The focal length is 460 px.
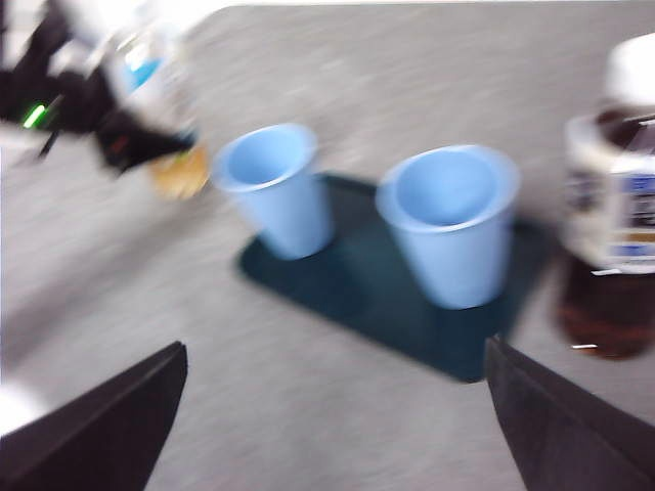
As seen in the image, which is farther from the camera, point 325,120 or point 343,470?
point 325,120

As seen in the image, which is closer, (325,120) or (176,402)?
(176,402)

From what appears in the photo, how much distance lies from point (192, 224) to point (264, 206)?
0.189 meters

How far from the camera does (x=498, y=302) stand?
365mm

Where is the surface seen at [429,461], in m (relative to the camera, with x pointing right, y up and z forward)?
(0.062, -0.145, 0.307)

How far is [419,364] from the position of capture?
0.353 meters

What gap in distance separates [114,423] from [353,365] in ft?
0.954

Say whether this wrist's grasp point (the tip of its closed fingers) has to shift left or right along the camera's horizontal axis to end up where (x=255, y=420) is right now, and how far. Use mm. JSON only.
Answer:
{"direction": "left", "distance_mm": 63}

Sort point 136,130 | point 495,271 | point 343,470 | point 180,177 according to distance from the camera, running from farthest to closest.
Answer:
point 180,177
point 136,130
point 495,271
point 343,470

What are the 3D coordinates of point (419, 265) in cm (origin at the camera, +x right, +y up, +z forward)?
(6.3, -1.6, 35.0)

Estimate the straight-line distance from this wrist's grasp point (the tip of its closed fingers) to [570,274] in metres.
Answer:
0.223

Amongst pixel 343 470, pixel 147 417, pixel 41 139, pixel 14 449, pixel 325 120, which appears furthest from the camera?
pixel 325 120

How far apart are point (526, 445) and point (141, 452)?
83mm

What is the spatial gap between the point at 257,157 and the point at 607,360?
0.325 meters

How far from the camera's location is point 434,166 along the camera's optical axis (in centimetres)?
34.9

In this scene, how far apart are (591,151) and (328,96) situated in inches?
18.81

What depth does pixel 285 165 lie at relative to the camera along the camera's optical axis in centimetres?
43.2

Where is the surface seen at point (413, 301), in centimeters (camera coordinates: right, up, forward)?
(6.6, -4.8, 38.7)

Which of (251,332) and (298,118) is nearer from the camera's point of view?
(251,332)

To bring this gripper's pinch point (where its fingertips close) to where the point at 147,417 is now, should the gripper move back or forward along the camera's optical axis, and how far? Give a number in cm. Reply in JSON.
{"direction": "back", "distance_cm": 2.2}

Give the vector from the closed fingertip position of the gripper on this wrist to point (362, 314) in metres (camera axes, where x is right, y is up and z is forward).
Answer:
(0.022, -0.031, 0.268)

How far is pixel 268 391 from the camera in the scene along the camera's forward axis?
37.3 cm

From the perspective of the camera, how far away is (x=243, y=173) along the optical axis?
0.421m

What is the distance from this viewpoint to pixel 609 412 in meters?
0.083

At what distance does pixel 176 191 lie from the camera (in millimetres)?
569

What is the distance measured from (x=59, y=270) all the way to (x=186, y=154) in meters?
0.207

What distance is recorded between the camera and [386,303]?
39.3 cm
